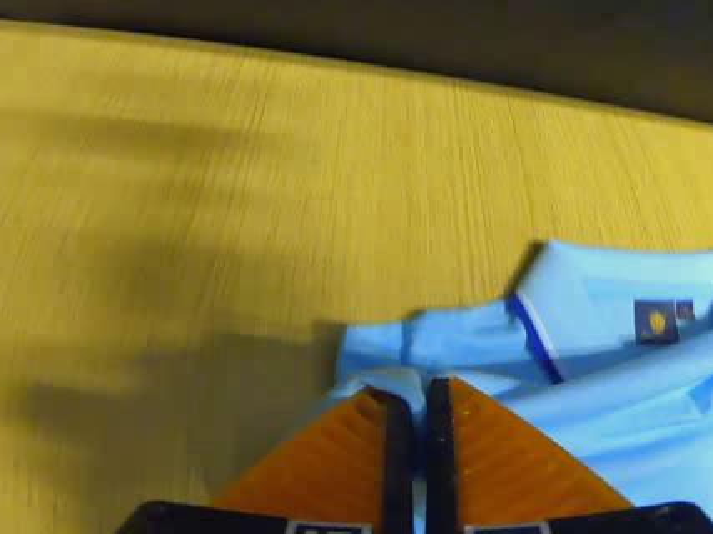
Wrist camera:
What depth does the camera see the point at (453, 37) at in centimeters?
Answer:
23.7 centimetres
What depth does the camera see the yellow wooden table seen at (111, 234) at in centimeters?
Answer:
24.8 centimetres
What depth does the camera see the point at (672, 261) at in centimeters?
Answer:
26.6 centimetres
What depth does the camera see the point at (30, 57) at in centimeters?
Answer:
28.4 centimetres
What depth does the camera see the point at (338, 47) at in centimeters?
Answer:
26.0 centimetres
